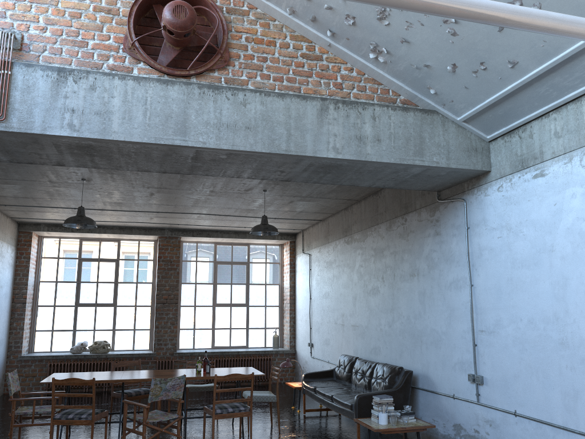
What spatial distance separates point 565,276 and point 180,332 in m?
10.5

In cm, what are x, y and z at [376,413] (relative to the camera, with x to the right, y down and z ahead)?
(107, 245, 641)

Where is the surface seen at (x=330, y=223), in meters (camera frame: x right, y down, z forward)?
(0.83, 0.09, 11.10)

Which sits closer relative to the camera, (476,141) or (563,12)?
(563,12)

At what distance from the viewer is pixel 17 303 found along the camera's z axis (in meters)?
11.8

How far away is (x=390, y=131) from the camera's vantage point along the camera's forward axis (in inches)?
220

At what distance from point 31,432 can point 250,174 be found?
5.51 m

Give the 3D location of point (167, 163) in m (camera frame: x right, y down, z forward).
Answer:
(-1.37, -0.61, 5.54)

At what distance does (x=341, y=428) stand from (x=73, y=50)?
653 cm

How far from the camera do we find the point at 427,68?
5.25 m

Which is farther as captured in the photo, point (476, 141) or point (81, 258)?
point (81, 258)

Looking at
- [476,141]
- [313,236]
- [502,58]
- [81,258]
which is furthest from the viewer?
[81,258]

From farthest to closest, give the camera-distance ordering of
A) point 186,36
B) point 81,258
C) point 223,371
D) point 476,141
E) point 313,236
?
point 81,258 > point 313,236 > point 223,371 > point 476,141 > point 186,36

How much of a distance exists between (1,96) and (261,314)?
33.9ft

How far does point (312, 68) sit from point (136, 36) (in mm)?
1893

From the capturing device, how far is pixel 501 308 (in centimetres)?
558

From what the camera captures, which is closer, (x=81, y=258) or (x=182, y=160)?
(x=182, y=160)

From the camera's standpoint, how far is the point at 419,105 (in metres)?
5.83

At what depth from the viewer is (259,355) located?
13.0m

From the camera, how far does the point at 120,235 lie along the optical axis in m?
12.8

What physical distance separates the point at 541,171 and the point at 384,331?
410 centimetres

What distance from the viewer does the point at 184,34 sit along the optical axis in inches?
196

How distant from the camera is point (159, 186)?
8.48m
